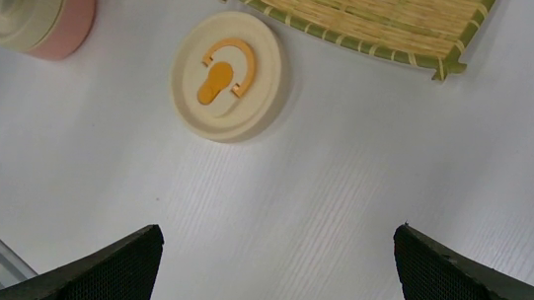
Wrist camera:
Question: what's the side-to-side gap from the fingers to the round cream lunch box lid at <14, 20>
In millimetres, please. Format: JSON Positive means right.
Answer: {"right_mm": -266}

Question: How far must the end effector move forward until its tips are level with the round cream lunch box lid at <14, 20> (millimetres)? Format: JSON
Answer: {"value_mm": 289}

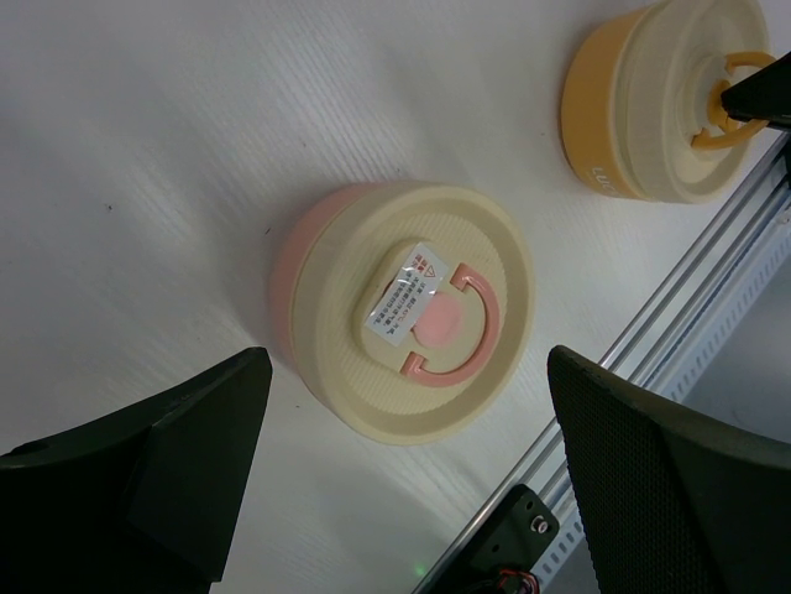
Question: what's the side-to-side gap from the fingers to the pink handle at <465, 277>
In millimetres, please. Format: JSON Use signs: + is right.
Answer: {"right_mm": 26}

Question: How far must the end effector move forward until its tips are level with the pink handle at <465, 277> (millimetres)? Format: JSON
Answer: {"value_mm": 61}

